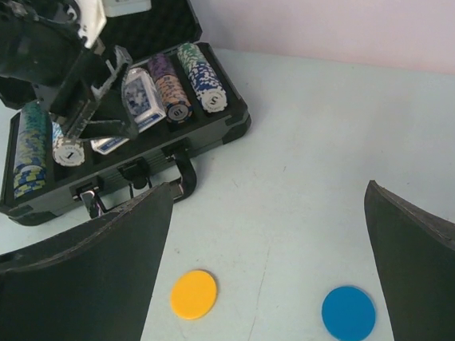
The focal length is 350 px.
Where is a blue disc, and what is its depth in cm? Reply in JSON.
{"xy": [348, 313], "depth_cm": 32.6}
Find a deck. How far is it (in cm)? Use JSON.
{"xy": [140, 93], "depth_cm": 41.4}
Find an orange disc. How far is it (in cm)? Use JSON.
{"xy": [194, 294], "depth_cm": 36.2}
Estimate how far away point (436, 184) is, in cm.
40.2
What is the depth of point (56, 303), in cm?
6.9
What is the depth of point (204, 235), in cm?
40.8
